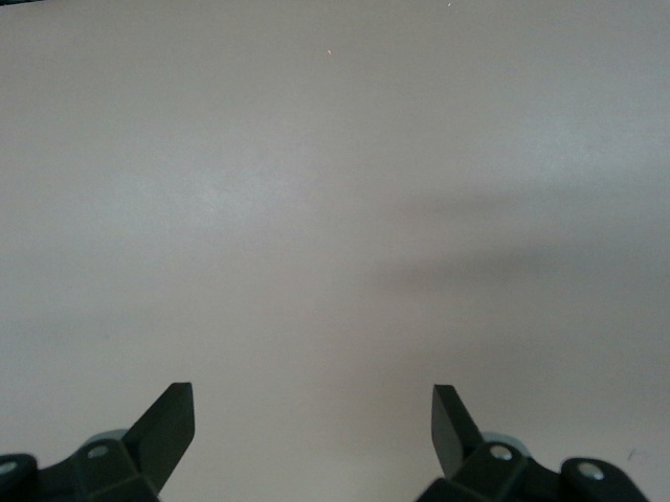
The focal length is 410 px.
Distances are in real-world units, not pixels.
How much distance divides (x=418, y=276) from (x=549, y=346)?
0.200 metres

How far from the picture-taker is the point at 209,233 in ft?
1.806

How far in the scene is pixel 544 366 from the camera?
54.6 cm

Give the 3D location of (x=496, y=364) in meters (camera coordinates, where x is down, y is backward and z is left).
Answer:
(0.147, -0.551, -0.216)

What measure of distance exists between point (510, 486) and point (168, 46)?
0.597 metres

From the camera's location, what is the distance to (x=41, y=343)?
592 millimetres

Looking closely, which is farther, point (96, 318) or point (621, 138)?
point (96, 318)

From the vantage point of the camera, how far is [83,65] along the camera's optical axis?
53.2 centimetres

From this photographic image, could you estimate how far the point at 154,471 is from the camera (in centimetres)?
11.6

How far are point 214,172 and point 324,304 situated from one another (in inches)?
9.07

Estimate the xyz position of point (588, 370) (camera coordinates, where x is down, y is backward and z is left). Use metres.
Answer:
(0.154, -0.543, -0.338)

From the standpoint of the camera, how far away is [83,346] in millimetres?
587

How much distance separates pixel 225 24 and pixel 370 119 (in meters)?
0.221

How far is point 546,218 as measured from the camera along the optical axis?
51.4 cm

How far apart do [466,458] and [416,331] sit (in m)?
0.461

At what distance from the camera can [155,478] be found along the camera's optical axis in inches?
4.58

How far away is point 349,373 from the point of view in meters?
0.569

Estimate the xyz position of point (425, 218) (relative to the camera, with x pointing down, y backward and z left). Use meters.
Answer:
(-0.050, -0.526, -0.114)

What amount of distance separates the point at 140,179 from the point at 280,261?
21.9cm

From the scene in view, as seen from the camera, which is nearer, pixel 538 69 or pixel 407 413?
pixel 538 69

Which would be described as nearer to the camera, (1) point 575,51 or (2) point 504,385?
(1) point 575,51
